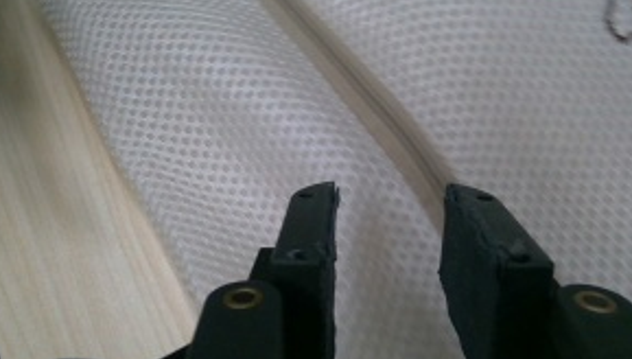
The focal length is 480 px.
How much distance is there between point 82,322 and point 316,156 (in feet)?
0.309

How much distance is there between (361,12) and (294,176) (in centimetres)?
6.6

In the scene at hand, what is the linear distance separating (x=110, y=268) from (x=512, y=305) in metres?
0.134

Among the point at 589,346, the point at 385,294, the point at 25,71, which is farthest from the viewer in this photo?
the point at 25,71

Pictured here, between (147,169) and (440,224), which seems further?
(147,169)

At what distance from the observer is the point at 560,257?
0.118m

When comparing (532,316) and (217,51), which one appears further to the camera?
(217,51)

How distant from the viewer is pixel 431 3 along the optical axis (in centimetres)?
15.4

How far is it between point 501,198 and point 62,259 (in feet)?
0.472

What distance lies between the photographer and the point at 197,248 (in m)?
0.146

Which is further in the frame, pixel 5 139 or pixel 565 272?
pixel 5 139

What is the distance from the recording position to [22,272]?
16.7cm

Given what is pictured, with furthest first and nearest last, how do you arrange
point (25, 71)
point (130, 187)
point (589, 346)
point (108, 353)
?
1. point (25, 71)
2. point (130, 187)
3. point (108, 353)
4. point (589, 346)

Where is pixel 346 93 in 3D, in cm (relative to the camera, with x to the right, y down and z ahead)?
(1.0, -2.8, 15.2)

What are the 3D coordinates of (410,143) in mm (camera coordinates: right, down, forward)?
(29, -11, 142)

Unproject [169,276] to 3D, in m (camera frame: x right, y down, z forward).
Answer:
(-0.047, 0.032, 0.156)

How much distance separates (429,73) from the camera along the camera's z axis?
147mm

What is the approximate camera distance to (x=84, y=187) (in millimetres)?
176

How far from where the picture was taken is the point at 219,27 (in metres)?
0.172

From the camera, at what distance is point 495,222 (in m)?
0.082

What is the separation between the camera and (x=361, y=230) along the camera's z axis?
0.393 ft

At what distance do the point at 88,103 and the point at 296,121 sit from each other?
0.307 feet

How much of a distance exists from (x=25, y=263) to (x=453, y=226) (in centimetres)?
15.0
